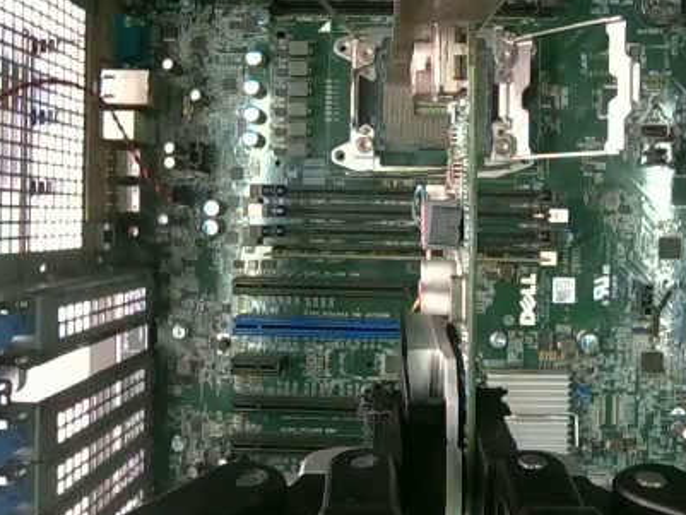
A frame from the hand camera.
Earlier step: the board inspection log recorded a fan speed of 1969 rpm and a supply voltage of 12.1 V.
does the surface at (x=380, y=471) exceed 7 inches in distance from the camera No.
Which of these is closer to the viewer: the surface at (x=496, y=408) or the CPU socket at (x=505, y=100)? The surface at (x=496, y=408).
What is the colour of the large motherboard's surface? Green
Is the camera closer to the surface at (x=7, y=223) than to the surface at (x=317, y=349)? Yes.
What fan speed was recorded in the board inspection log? 1969 rpm
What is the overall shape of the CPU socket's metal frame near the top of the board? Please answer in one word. Rectangular
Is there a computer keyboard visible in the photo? No, there is not.
